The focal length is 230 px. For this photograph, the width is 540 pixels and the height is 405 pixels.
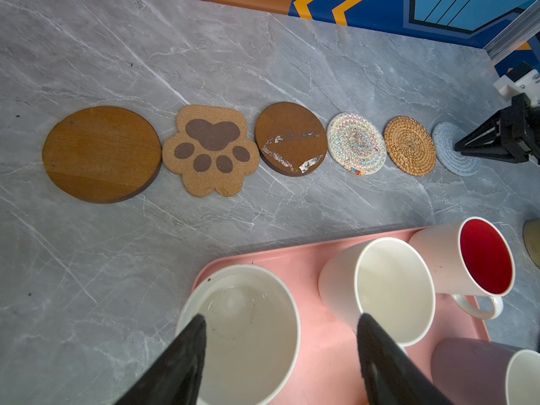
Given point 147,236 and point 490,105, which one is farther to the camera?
point 490,105

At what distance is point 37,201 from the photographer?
9.67 inches

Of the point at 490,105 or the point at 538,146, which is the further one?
the point at 490,105

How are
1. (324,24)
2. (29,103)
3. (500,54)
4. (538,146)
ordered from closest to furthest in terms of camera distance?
(29,103) < (538,146) < (324,24) < (500,54)

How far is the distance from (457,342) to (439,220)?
164 millimetres

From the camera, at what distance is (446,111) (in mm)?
441

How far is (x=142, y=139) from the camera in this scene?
0.277 metres

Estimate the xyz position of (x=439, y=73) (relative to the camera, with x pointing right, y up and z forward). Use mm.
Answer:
(374, 264, 473)

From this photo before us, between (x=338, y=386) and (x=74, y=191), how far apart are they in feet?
1.131

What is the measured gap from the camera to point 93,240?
0.808ft

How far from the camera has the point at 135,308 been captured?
0.777 feet

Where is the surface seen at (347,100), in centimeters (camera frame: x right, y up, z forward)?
(13.5, 16.6, 38.4)

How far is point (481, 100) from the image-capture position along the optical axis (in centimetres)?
48.2

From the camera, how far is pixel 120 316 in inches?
9.16

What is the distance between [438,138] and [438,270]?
255 mm

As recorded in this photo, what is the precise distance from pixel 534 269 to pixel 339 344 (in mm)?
399

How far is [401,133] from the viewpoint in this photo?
382 mm

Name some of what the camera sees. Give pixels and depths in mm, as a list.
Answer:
- brown disc (102, 154): 262 mm
